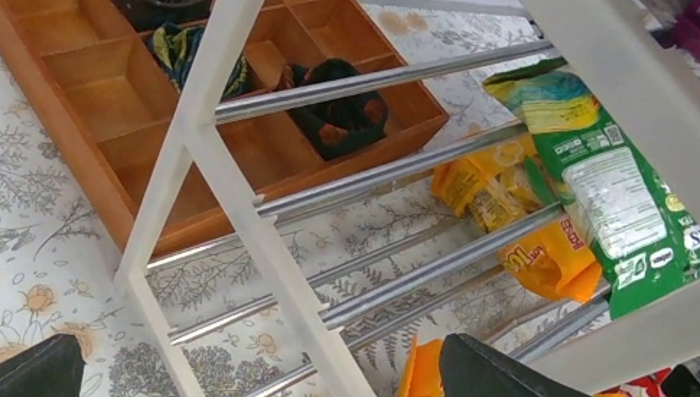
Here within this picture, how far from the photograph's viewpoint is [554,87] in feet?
1.29

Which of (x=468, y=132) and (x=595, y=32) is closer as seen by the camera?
(x=595, y=32)

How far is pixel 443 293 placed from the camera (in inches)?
21.96

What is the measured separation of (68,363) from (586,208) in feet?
1.02

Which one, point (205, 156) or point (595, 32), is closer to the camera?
point (595, 32)

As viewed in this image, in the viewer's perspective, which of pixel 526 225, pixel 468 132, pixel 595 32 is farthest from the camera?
pixel 468 132

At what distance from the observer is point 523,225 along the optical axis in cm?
36.3

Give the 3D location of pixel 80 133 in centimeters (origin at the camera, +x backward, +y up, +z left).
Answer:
(-42.1, 4.6, 18.9)

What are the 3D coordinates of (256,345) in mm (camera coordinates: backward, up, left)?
(-451, -110, 70)

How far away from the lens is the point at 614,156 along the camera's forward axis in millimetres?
386

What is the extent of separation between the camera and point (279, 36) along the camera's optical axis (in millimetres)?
623

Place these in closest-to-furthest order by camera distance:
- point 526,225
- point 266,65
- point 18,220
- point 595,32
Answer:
point 595,32 < point 526,225 < point 18,220 < point 266,65

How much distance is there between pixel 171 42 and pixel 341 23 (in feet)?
0.71

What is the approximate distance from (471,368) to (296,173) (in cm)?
38.3

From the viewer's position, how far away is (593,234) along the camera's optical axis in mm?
365

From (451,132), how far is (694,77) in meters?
0.57

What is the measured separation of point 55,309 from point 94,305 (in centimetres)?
2.6

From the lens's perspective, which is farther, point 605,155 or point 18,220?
point 18,220

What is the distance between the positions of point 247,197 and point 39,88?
0.26m

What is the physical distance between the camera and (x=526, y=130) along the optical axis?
1.362ft

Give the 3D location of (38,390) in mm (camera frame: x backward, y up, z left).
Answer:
(-109, -37, 60)

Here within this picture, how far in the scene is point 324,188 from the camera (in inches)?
12.00

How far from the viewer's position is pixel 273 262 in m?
0.27
